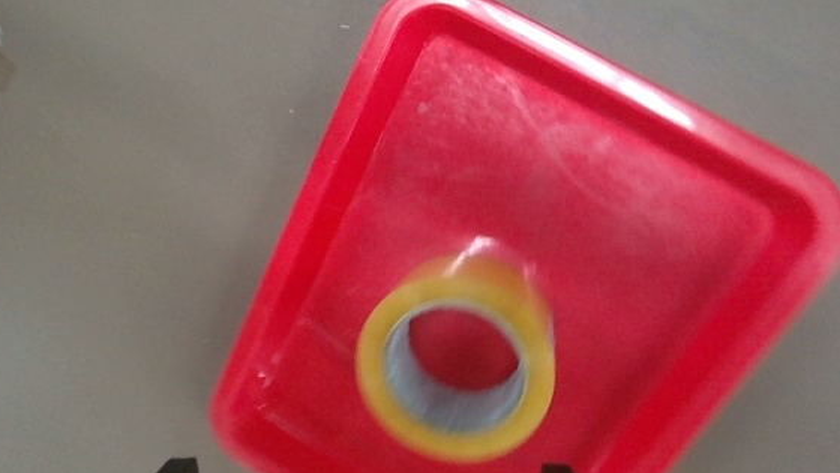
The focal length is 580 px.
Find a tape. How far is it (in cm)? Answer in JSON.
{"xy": [444, 421], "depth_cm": 35.0}
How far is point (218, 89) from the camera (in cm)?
36.8
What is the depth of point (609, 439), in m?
0.36
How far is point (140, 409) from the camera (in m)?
0.45
